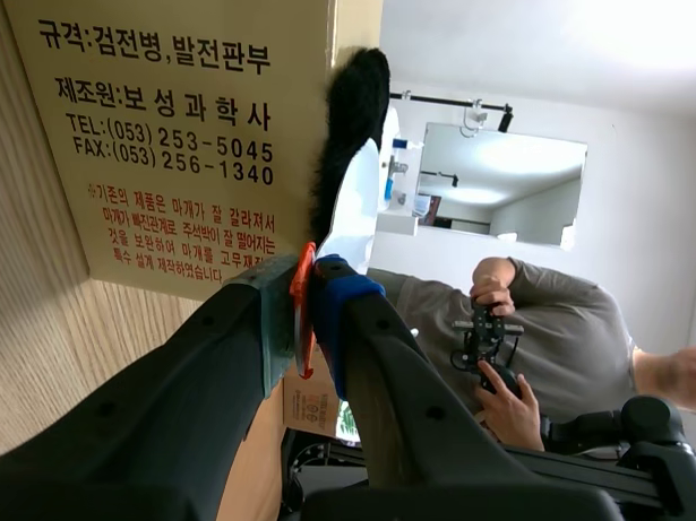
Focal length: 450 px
The spot at pixel 662,261 or the red handle near 303,318: which one is nearer the camera? red handle near 303,318
What's the camera depth reading for the spot at pixel 646,191, in centimeters? Digits only. 243.7
Give me the range from the camera to the spot at pixel 143,232. Report lengths in centimeters. Digits only. 16.8
